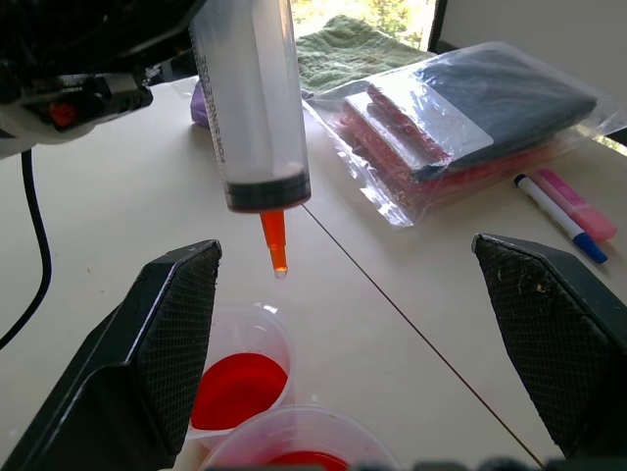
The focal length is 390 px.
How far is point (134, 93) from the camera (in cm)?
15.5
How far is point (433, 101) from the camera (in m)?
0.449
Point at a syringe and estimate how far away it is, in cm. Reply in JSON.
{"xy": [242, 38], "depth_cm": 13.1}
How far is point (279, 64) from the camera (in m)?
0.142
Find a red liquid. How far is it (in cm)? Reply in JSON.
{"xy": [225, 382], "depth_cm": 25.6}
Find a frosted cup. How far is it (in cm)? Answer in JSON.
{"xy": [292, 424], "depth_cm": 18.5}
